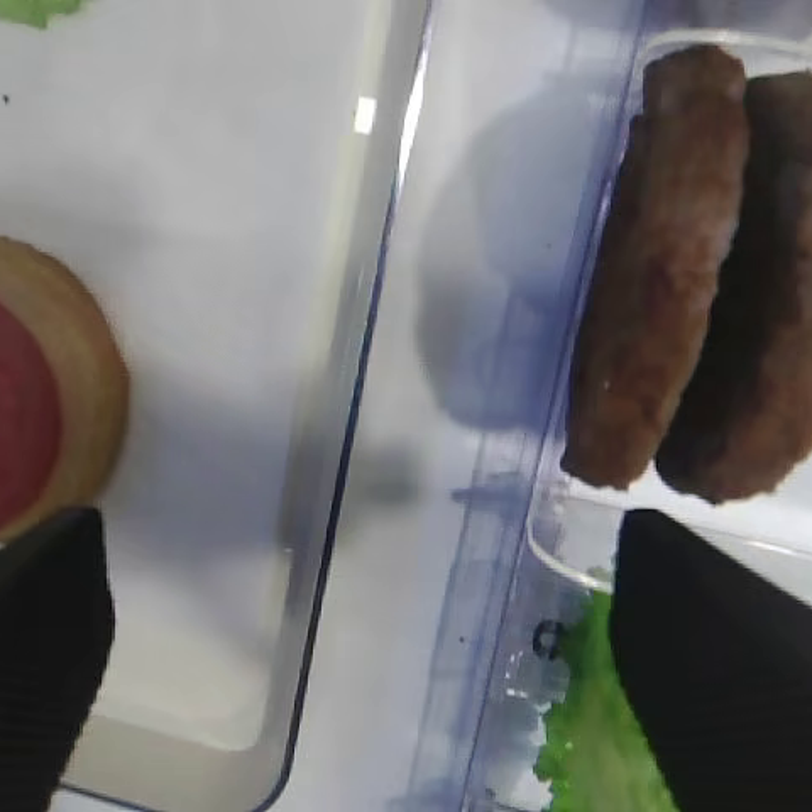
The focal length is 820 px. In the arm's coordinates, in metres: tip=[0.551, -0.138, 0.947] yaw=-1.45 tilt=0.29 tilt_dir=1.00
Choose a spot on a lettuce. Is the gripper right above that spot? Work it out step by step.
Lettuce: at (598, 762)
Spot straight below the gripper: (461, 381)
Error right in the image ≈ 0.043 m
Error up in the image ≈ -0.088 m
Image right, in the arm's axes = (cos(yaw), sin(yaw)) = (cos(-1.45), sin(-1.45)) = (0.121, -0.993)
Image up, in the arm's axes = (-sin(yaw), cos(yaw)) = (0.993, 0.121)
Move = error right × image right + error up × image up = 0.043 × (0.121, -0.993) + (-0.088) × (0.993, 0.121) = (-0.082, -0.053) m
Goal = tip + move = (0.551, -0.138) + (-0.082, -0.053) = (0.469, -0.191) m
Distance to move = √((-0.082)² + (-0.053)²) = 0.098 m
Lined up (within 0.02 m)? 0.098 ≥ 0.02, so no
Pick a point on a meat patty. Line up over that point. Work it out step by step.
Meat patty: at (670, 227)
Spot straight below the gripper: (461, 381)
Error right in the image ≈ 0.044 m
Error up in the image ≈ 0.047 m
Image right, in the arm's axes = (cos(yaw), sin(yaw)) = (cos(-1.45), sin(-1.45)) = (0.121, -0.993)
Image up, in the arm's axes = (-sin(yaw), cos(yaw)) = (0.993, 0.121)
Move = error right × image right + error up × image up = 0.044 × (0.121, -0.993) + 0.047 × (0.993, 0.121) = (0.052, -0.038) m
Goal = tip + move = (0.551, -0.138) + (0.052, -0.038) = (0.603, -0.176) m
Distance to move = √(0.052² + (-0.038)²) = 0.064 m
Lined up to begin with (within 0.02 m)? 0.064 ≥ 0.02, so no
